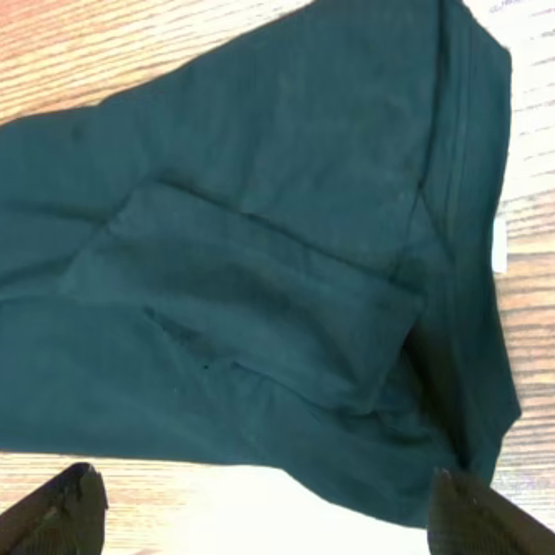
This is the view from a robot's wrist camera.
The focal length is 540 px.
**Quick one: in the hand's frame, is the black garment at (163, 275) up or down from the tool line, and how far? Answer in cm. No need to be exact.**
4 down

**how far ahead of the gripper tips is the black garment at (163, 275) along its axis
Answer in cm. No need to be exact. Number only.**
20

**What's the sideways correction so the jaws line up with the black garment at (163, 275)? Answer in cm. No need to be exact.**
6 to the left

